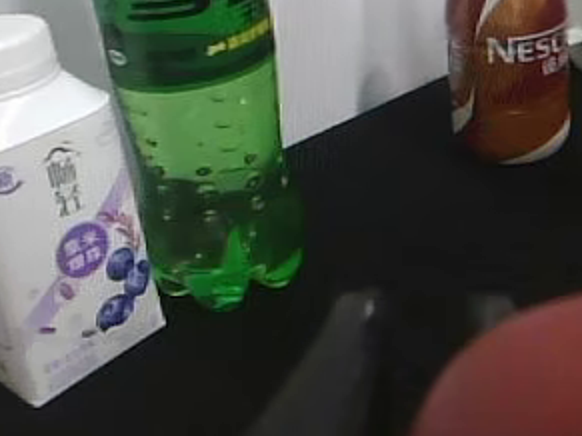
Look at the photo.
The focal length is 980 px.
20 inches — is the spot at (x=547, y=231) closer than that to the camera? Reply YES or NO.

YES

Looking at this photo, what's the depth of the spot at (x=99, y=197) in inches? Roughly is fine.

13 inches

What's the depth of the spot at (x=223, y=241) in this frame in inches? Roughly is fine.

15 inches

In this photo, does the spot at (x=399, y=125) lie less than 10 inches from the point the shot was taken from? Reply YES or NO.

NO

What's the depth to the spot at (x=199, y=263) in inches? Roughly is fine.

15 inches

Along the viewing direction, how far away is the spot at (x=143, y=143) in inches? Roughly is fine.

14 inches

